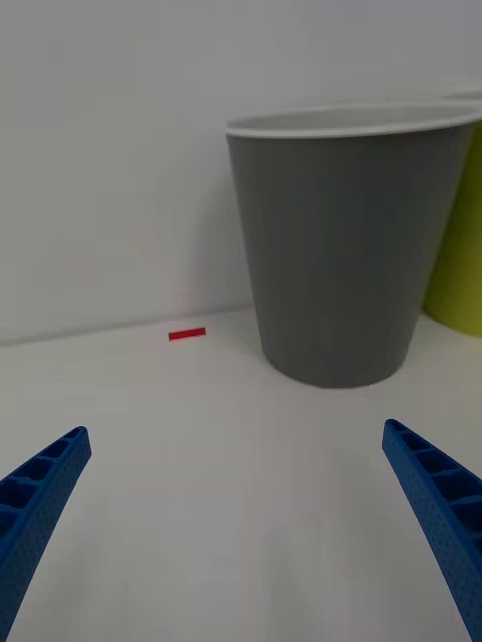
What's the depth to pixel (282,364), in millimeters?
About 394mm
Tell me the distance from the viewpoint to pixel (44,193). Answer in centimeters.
About 42.9cm
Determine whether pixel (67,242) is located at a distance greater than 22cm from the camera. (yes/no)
Yes
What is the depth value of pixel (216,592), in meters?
About 0.243m
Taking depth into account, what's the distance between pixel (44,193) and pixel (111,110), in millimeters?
About 115mm
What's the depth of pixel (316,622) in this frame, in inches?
About 8.8in
